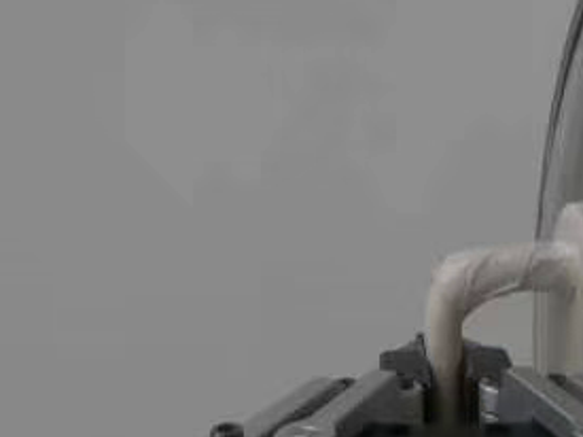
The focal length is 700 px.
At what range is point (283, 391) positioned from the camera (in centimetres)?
51.3

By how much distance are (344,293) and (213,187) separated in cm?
11.8

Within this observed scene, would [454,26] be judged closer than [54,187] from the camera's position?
Yes

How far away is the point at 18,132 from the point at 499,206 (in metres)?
0.336

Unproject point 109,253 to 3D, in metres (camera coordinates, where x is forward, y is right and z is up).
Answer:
(0.511, -0.124, -0.024)

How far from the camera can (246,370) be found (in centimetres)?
51.4

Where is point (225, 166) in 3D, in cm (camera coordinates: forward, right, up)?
(49.5, -4.3, 3.6)

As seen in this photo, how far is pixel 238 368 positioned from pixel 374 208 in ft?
0.491

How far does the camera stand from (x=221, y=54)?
19.06 inches

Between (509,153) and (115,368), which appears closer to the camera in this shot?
(509,153)

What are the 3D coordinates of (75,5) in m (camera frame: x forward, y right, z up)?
(0.489, -0.143, 0.143)

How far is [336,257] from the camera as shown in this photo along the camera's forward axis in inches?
19.56

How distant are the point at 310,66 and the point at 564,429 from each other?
359mm

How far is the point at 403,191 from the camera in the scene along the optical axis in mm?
486

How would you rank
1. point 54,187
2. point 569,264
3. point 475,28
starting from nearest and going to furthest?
1. point 569,264
2. point 475,28
3. point 54,187

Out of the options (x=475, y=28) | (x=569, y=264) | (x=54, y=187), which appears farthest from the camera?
(x=54, y=187)

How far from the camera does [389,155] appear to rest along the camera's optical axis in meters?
0.483

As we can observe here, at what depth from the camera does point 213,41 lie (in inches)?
19.03

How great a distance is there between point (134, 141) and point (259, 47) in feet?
0.351

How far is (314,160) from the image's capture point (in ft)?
1.603

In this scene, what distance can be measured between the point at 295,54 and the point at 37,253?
0.743ft

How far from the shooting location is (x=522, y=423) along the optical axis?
172 mm
